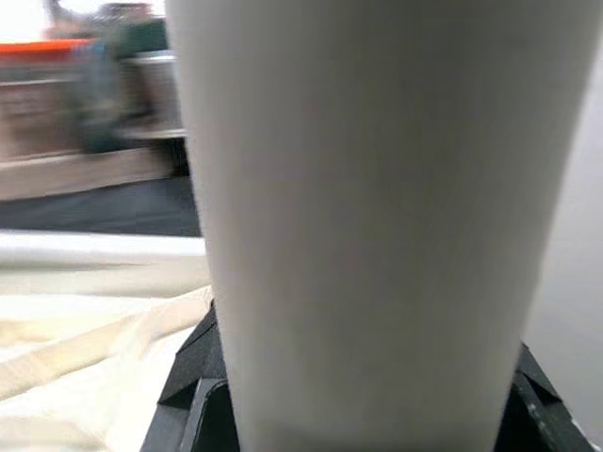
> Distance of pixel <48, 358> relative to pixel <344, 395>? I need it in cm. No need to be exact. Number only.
36
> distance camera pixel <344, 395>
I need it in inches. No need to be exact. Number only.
2
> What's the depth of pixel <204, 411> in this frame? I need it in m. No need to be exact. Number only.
0.06
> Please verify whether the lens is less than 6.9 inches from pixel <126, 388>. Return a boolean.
False
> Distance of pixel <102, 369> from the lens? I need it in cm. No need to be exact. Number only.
32
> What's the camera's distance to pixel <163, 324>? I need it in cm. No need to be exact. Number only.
35
